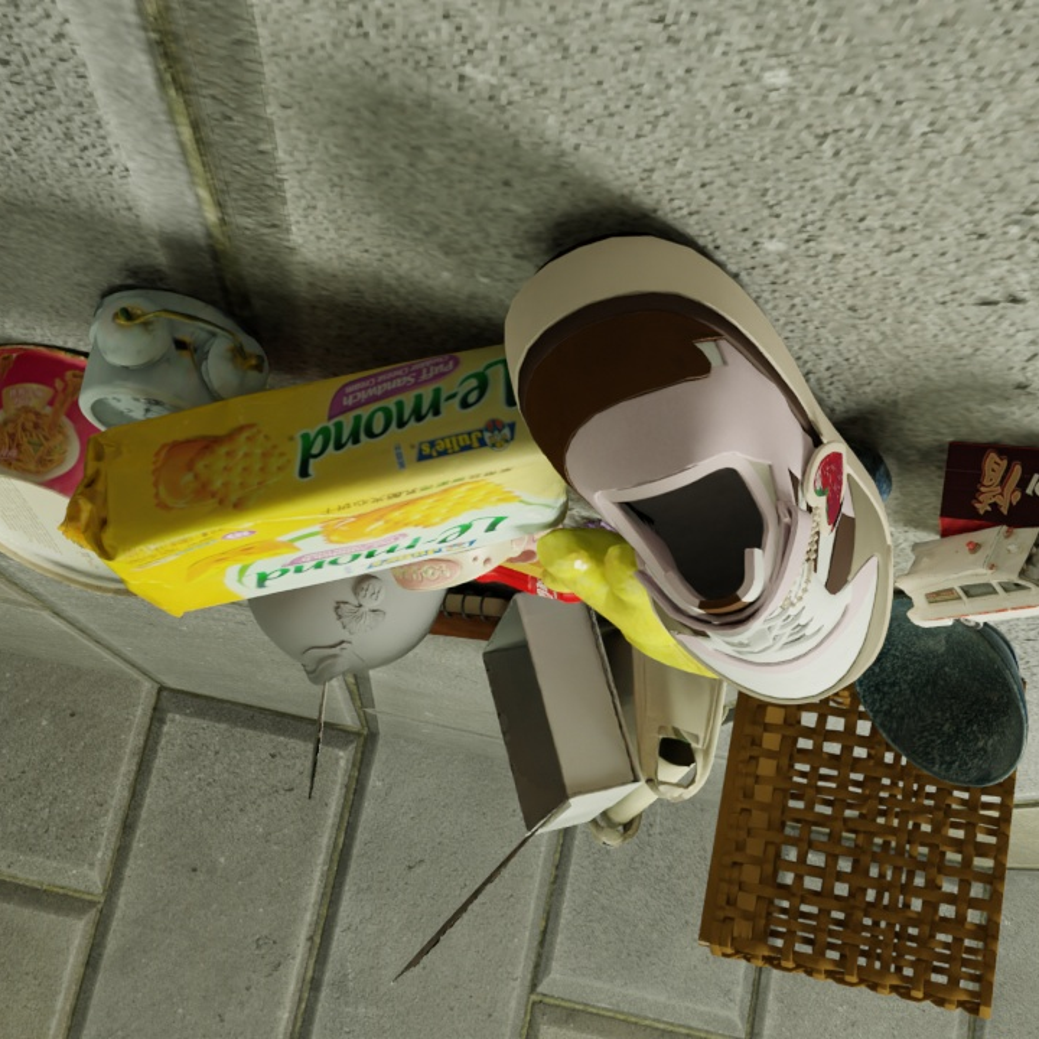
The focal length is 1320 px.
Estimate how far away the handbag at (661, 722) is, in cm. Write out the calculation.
Endpoints: (610, 627), (601, 842)
Real size ≈ 17.5 cm
Apparent size = sqrt((610 - 601)^2 + (842 - 627)^2) = 215 px
Distance = focal length * real size / apparent size = 1320 * 17.5 / 215 = 107.4 cm
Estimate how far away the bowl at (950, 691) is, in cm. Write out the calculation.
Endpoints: (854, 682), (1020, 760)
Real size ≈ 12.0 cm
Apparent size = sqrt((1020 - 854)^2 + (760 - 682)^2) = 183 px
Distance = focal length * real size / apparent size = 1320 * 12.0 / 183 = 86.6 cm
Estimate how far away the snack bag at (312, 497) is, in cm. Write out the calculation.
Endpoints: (68, 536), (531, 436)
Real size ≈ 22.5 cm
Apparent size = sqrt((531 - 68)^2 + (536 - 436)^2) = 474 px
Distance = focal length * real size / apparent size = 1320 * 22.5 / 474 = 62.7 cm
